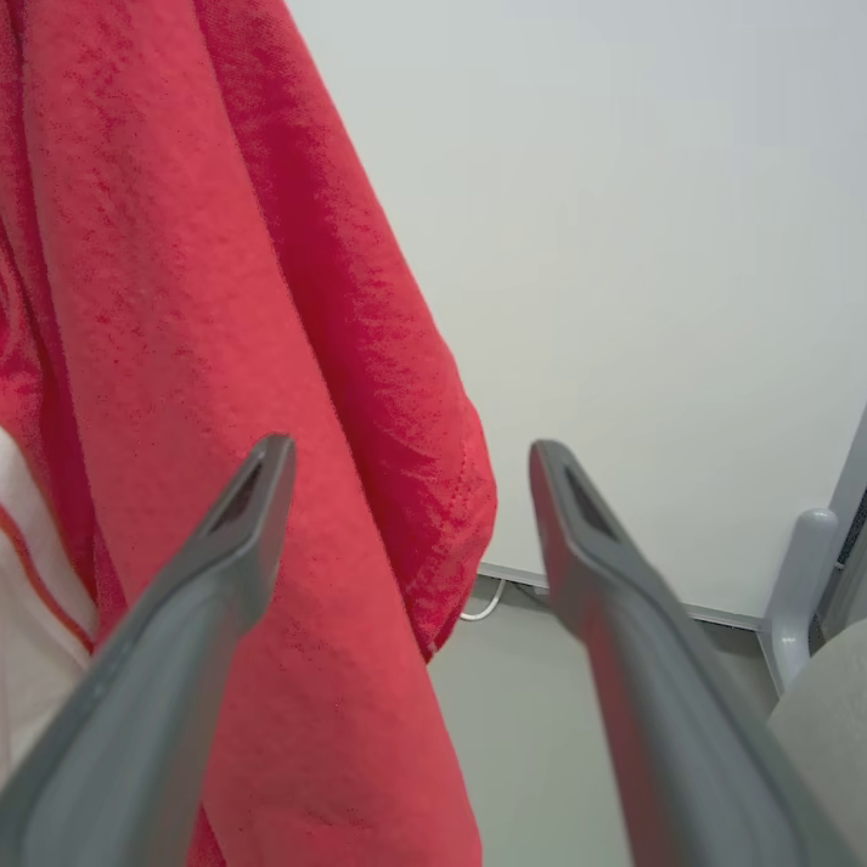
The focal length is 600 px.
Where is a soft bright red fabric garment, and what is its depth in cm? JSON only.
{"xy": [203, 317], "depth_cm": 11.5}
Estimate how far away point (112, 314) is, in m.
0.115
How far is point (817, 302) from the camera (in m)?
0.554
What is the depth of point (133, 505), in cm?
12.6
